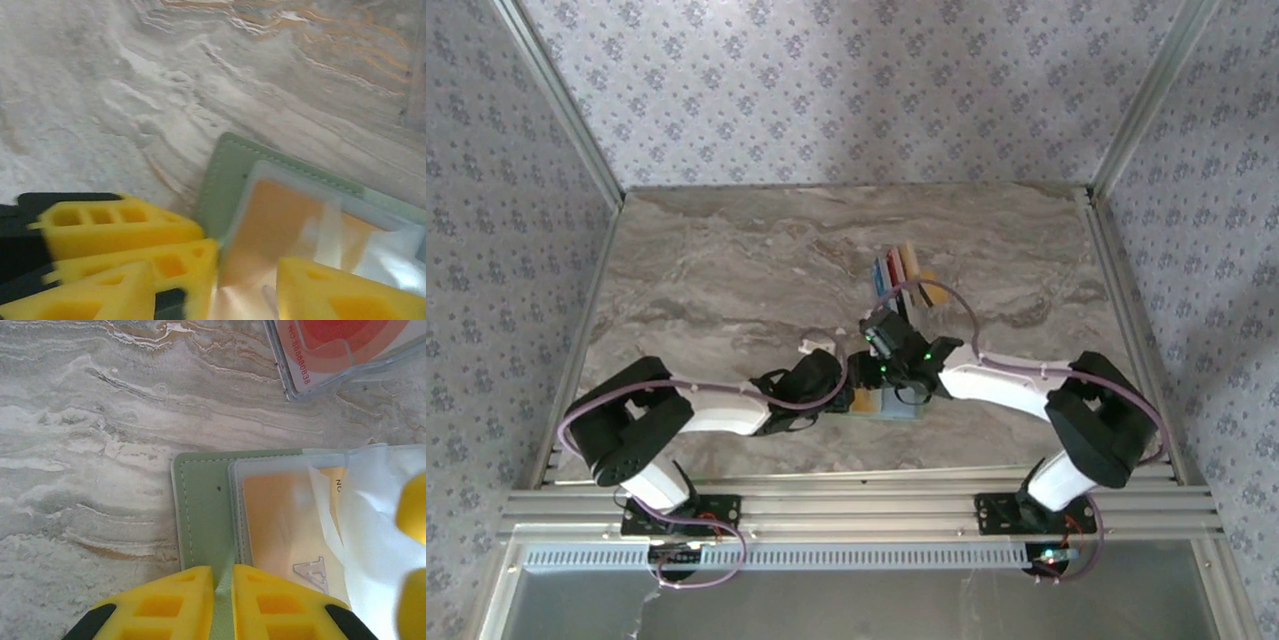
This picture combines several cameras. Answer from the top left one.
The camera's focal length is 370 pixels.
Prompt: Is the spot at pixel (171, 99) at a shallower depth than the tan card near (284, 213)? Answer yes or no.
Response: No

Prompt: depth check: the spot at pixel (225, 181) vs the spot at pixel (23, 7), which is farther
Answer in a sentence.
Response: It would be the spot at pixel (23, 7).

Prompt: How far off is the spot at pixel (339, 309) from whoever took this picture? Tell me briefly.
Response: About 7.3 centimetres from the camera.

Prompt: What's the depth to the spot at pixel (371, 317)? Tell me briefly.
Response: Depth: 7.4 centimetres.

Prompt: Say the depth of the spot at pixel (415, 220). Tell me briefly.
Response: About 12.4 centimetres from the camera.

